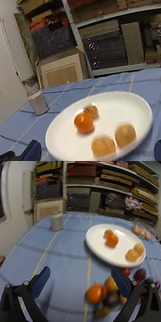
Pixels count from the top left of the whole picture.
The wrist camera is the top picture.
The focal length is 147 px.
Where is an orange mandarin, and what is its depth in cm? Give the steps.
Pixel: (84, 122)
Opposite edges: (79, 113), (88, 132)
Span in pixels = √((88 - 79)² + (132 - 113)²) = 21 px
Actual span ≈ 5.0 cm
Depth = focal length × actual span / span in pixels = 147 × 5.0 / 21 = 35.0 cm
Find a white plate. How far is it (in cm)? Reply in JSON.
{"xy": [137, 112], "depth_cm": 35.0}
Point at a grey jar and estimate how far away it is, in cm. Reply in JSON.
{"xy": [37, 101], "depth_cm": 51.2}
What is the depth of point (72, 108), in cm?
43.8
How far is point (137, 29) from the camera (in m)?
1.167
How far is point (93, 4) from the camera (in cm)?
110.1
